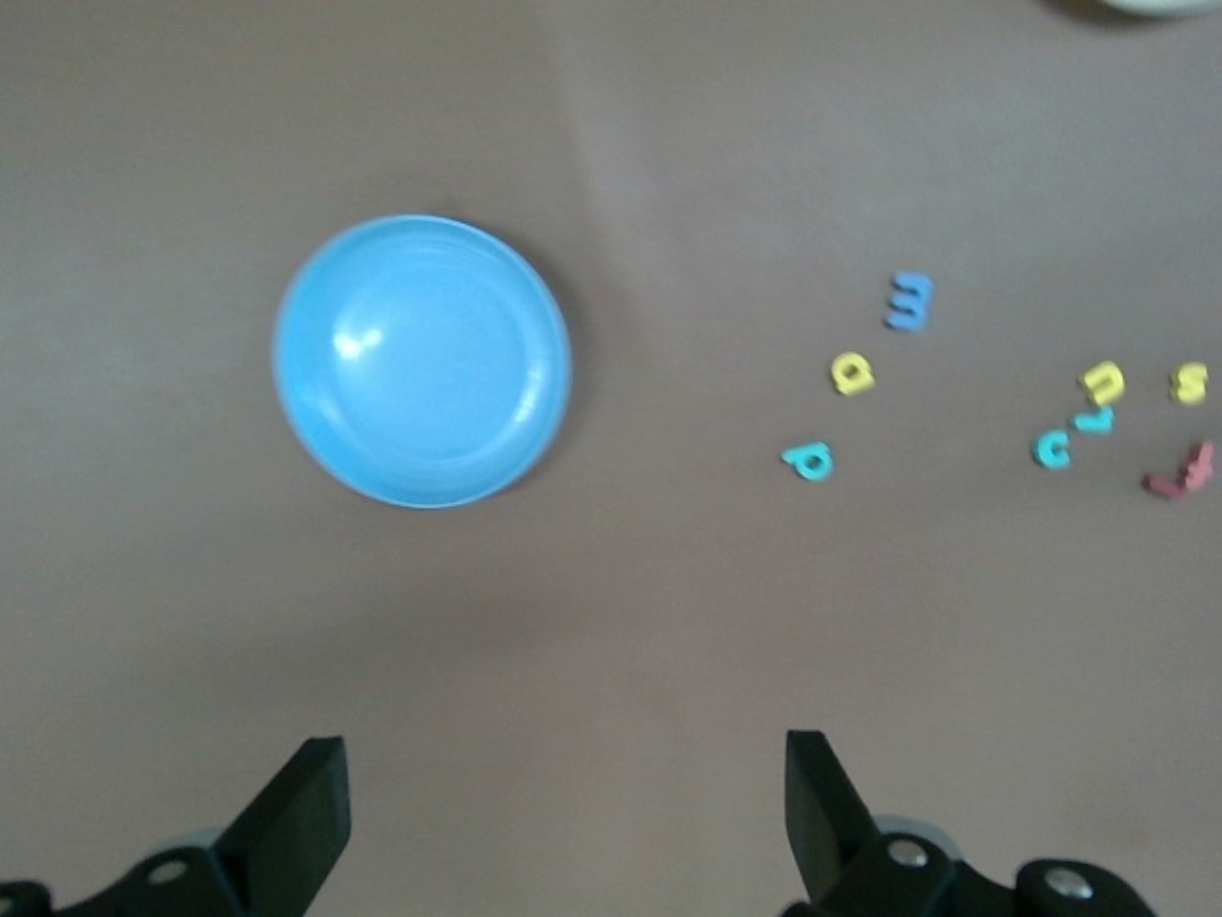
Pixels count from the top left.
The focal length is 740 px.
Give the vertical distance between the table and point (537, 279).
2.6 centimetres.

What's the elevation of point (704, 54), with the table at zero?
0.0 centimetres.

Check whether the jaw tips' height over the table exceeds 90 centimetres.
No.

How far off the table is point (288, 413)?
2.5 centimetres.

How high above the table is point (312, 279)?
2.1 centimetres.

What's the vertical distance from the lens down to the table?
52.9 centimetres.

